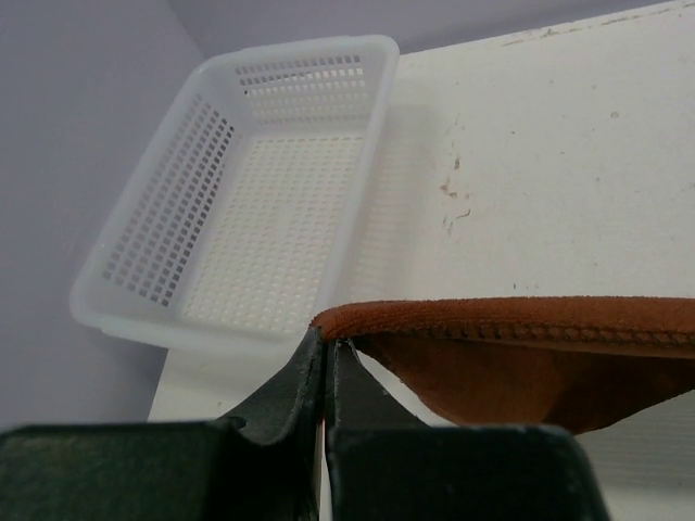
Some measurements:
Q1. The surface at (12, 340) is it farther from camera than the surface at (67, 176)?
A1. no

Q2. Range to the surface at (545, 252)? A rough figure will do.
A2. about 0.38 metres

Q3. Now find how far the surface at (74, 319) is from the surface at (12, 340). A rough figure will do.
A3. about 0.06 metres

